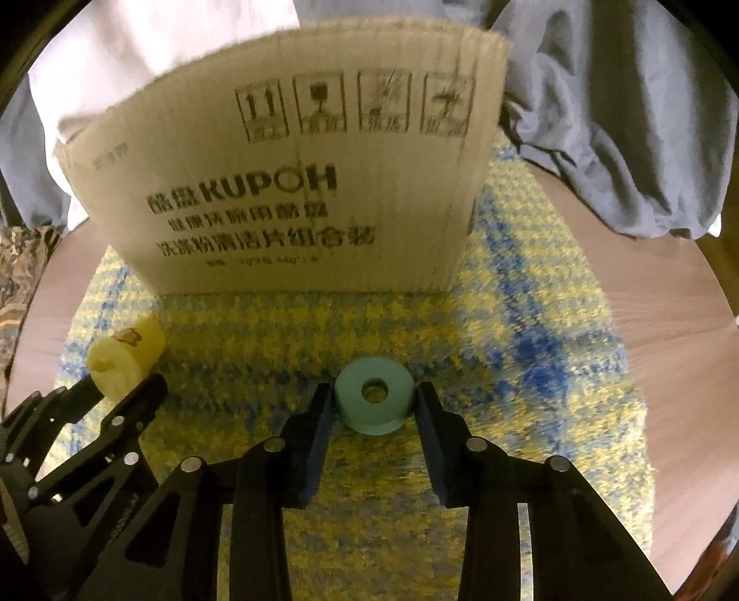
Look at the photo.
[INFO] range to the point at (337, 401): 11.4 cm
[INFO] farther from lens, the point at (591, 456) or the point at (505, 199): The point at (505, 199)
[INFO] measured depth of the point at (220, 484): 6.2 cm
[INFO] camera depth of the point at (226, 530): 10.0 cm
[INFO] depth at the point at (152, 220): 11.5 cm
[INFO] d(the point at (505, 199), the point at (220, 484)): 29.5 cm
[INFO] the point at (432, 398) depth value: 10.4 cm
